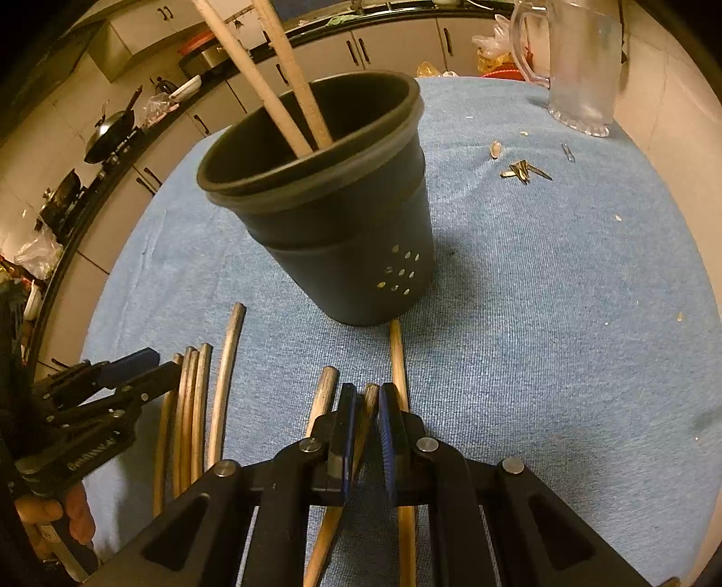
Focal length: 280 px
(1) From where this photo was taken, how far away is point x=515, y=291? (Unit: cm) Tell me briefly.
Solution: The range from the camera to point x=515, y=291 is 12.7 centimeters.
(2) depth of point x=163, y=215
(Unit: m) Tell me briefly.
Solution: The z-distance from the camera to point x=163, y=215 is 0.284 meters.
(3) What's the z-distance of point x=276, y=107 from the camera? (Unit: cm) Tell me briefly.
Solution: In camera coordinates, point x=276, y=107 has a depth of 8.3 centimeters.
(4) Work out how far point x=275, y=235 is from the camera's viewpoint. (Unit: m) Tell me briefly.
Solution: The distance between the lens and point x=275, y=235 is 0.080 meters.
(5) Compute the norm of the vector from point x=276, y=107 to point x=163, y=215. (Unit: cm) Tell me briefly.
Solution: Taking depth into account, point x=276, y=107 and point x=163, y=215 are 31.7 centimeters apart.
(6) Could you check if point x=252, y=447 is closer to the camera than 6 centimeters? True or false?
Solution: false
